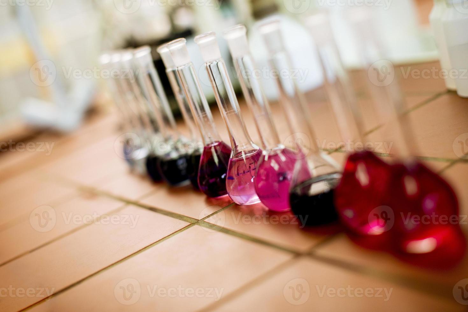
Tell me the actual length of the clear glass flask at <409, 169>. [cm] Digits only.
16.5

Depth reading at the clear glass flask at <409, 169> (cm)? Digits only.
42.9

